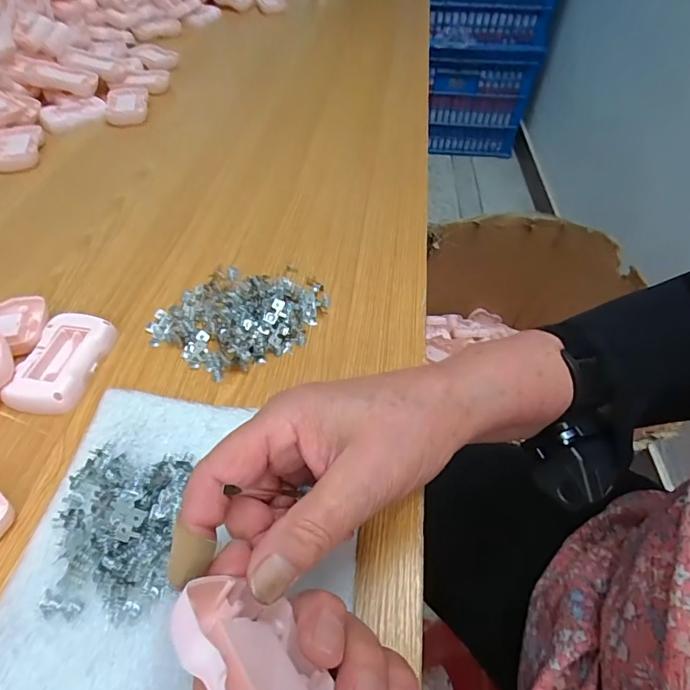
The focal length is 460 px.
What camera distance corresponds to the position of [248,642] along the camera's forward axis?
0.164m

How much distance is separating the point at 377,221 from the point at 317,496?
1.254ft

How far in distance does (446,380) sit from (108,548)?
0.201 metres

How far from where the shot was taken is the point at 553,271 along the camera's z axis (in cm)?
115.1

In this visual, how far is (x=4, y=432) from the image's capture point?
316 mm

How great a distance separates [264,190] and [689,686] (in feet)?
1.795

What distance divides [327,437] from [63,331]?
27.9cm

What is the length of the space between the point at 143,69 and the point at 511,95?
1452 millimetres

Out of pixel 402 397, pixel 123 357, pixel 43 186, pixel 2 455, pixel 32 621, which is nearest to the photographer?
pixel 402 397

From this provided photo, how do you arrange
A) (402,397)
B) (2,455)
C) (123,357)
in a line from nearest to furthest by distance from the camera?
(402,397), (2,455), (123,357)

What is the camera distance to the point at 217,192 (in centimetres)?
53.0

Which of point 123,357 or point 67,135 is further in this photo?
point 67,135

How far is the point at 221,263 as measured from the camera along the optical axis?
450 millimetres

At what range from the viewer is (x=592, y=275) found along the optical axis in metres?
1.168

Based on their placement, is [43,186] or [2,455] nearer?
[2,455]

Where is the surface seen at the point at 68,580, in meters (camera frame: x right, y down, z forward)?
(-0.149, 0.127, 0.243)

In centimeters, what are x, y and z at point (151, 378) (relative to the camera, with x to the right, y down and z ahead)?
(-14.9, 2.6, 35.2)

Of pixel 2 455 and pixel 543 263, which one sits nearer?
pixel 2 455

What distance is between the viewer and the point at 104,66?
69.9cm

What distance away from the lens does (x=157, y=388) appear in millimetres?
347

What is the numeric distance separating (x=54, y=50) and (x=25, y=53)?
2.21 inches

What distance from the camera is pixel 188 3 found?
931 mm

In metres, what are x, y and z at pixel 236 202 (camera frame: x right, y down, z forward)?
(-0.122, -0.161, 0.523)
